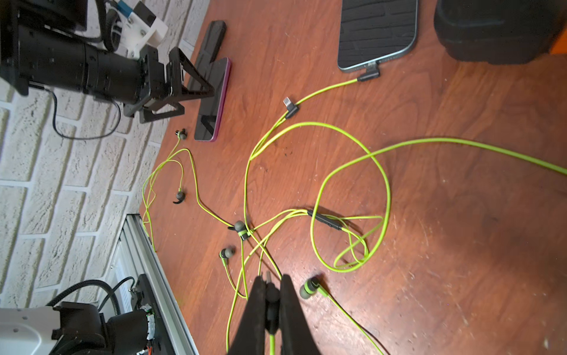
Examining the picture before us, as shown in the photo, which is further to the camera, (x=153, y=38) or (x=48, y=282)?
(x=48, y=282)

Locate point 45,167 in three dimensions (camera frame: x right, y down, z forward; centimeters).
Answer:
(-49.4, -1.2, 42.9)

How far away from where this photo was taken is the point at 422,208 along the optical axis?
0.149 metres

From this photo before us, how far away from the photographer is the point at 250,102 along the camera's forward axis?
30.0cm

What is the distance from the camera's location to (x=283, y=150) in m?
0.243

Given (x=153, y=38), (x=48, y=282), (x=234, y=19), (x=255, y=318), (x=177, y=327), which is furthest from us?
(x=48, y=282)

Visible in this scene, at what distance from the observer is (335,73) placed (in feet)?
0.710

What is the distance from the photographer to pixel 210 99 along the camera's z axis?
360 millimetres

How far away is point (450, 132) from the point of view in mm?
146

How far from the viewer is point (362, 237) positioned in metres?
0.169

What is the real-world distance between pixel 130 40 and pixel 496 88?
38.1cm

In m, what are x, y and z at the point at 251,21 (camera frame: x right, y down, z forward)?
(-0.038, -0.240, 0.336)

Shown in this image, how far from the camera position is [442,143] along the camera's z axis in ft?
0.486

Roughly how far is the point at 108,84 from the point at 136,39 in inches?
2.67

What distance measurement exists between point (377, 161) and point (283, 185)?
102 millimetres

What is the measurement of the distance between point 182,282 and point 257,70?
1.116ft

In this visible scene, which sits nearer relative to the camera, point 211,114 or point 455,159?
point 455,159
